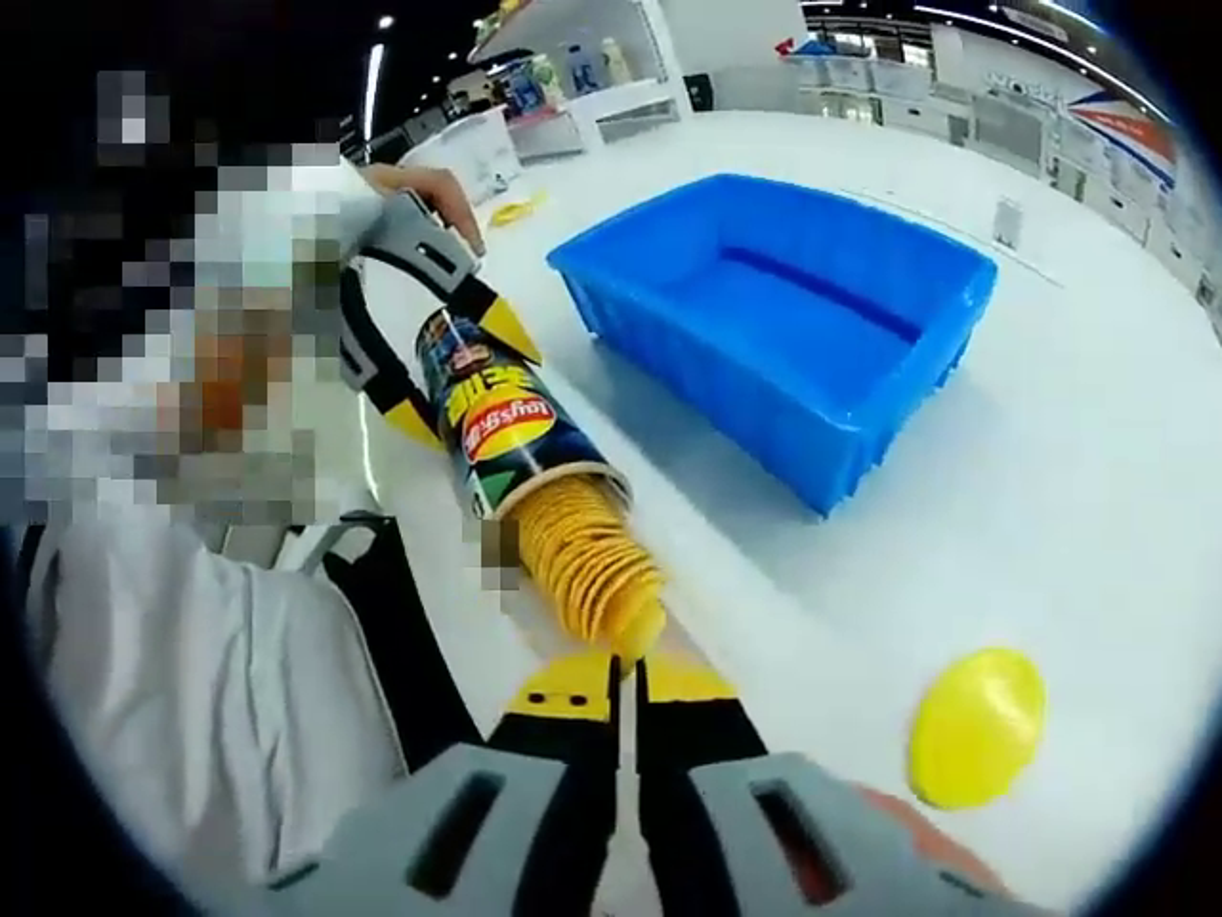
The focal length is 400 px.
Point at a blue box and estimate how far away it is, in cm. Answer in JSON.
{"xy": [799, 314], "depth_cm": 24.2}
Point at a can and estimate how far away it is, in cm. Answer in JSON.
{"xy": [510, 440], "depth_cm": 15.4}
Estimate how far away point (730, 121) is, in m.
0.757
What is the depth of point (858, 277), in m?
0.221
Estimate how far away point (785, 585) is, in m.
0.156
